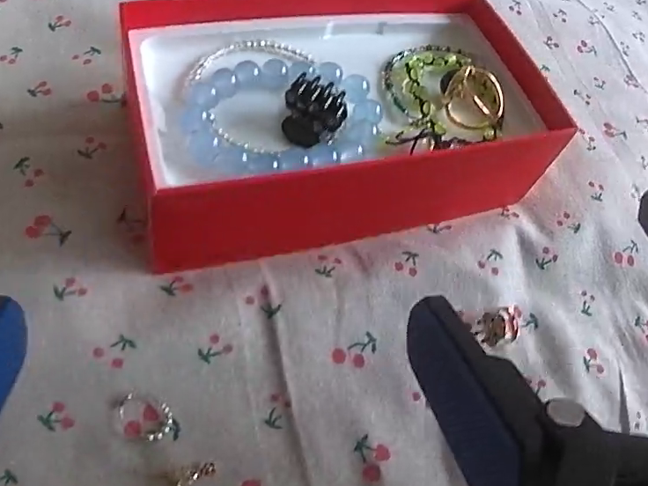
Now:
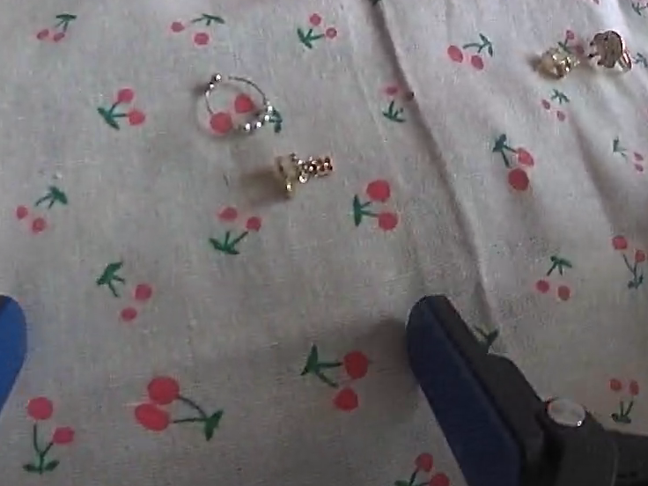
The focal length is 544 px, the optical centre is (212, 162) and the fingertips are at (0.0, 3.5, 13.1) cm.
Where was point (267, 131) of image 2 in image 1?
[167, 440]
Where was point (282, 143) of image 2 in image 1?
[178, 449]
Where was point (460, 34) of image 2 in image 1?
[347, 336]
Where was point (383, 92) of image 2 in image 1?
[267, 400]
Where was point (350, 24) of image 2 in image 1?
[246, 338]
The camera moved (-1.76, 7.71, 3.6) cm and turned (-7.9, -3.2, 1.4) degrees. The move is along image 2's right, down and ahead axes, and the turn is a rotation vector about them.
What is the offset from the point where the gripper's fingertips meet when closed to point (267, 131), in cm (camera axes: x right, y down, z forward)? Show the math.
Match in image 1: (167, 440)
Lens distortion: too large to triangulate
Estimated depth ≈ 13.9 cm
Right of the camera = (x - centre x) · depth / focal length = (267 - 212) · 13.9 / 544 = 1.4 cm
Down from the camera = (y - centre y) · depth / focal length = (131 - 162) · 13.9 / 544 = -0.8 cm
Offset = (right, down, depth) - fingertips = (1.4, -0.8, 13.9) - (0.0, 3.5, 13.1) = (1.4, -4.3, 0.8) cm
Between the fingers? no
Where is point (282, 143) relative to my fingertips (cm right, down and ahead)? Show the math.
Match in image 1: (178, 449)
Lens distortion: too large to triangulate
Estimated depth ≈ 13.8 cm
Right of the camera = (x - centre x) · depth / focal length = (282 - 212) · 13.8 / 544 = 1.8 cm
Down from the camera = (y - centre y) · depth / focal length = (143 - 162) · 13.8 / 544 = -0.5 cm
Offset = (right, down, depth) - fingertips = (1.8, -0.5, 13.8) - (0.0, 3.5, 13.1) = (1.8, -4.0, 0.7) cm
Between the fingers? no
